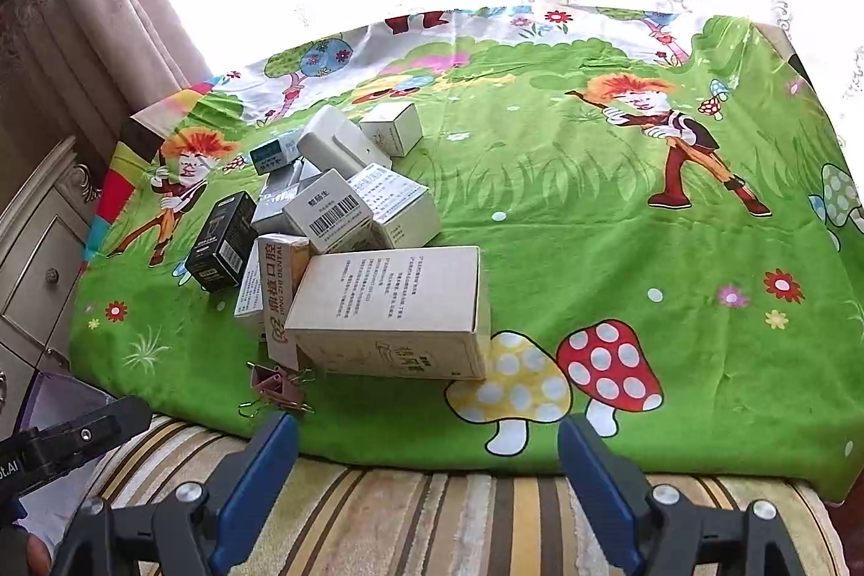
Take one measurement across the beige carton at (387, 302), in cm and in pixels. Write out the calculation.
Physical size ≈ 6.7 cm
Edges: (387, 249), (387, 376)
Size in the image = 376 - 249 = 127 px
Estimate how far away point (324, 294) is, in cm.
19.0
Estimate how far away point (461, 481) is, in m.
0.164
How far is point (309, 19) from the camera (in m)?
0.521
